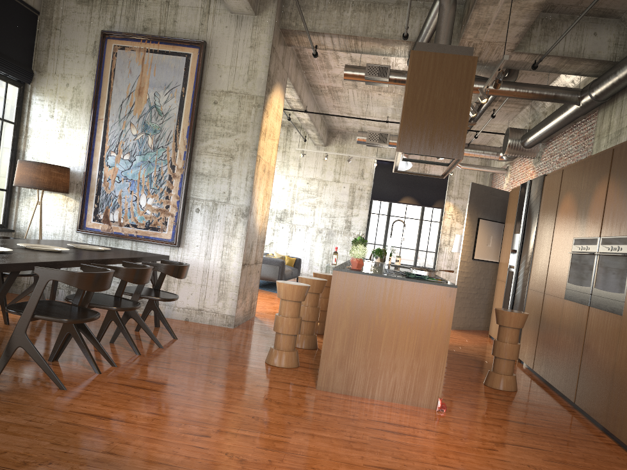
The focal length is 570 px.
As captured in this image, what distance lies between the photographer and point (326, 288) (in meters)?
9.14

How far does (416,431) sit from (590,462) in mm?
1442

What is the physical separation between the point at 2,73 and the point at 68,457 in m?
6.93

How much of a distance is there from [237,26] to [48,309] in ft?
17.7

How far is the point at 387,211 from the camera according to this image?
767 inches

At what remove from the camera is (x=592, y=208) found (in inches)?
267

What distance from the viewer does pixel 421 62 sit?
5.75 meters

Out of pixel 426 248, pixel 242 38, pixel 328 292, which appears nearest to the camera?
pixel 242 38

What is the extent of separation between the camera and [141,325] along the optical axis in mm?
6581

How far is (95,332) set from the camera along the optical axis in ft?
22.8

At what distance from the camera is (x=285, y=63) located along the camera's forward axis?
31.9 ft

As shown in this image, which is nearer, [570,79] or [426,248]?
[570,79]

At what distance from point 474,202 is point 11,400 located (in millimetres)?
9816

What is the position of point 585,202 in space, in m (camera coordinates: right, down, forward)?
(3.38, -0.41, 7.08)

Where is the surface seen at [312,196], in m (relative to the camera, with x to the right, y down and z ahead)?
(-0.02, -1.31, 19.69)

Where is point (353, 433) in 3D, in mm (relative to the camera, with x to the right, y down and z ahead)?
(324, 1618, 4583)

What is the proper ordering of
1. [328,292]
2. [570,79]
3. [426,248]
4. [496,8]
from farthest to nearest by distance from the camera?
[426,248] → [570,79] → [328,292] → [496,8]

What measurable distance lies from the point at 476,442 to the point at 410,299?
1489 millimetres

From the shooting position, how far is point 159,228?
8.63 meters

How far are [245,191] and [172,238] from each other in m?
1.32

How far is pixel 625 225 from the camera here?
580cm

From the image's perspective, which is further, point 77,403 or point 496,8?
point 496,8

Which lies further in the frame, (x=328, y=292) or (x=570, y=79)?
(x=570, y=79)
